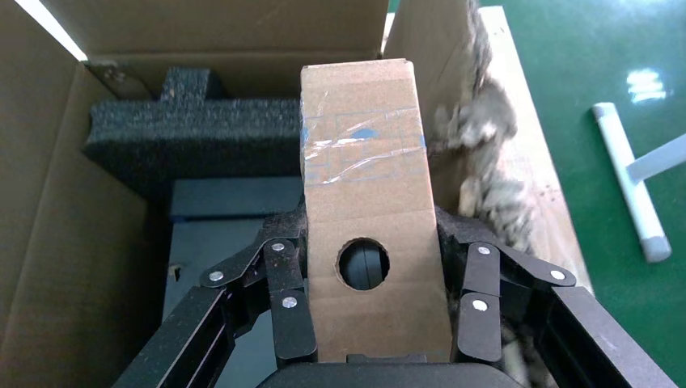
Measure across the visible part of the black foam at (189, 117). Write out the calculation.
Real span ≈ 10.1 cm
Opposite edges: (181, 69), (200, 178)
Span in pixels = √((200 − 181)² + (178 − 69)²) = 111 px
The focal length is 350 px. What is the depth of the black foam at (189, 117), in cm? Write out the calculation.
Depth = focal length × real span ÷ span in pixels = 350 × 10.1 ÷ 111 = 31.8 cm
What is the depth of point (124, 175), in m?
0.344
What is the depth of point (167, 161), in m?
0.321
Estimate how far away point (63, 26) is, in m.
0.282
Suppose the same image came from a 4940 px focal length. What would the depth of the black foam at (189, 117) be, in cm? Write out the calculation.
Depth = focal length × real span ÷ span in pixels = 4940 × 10.1 ÷ 111 = 449.5 cm
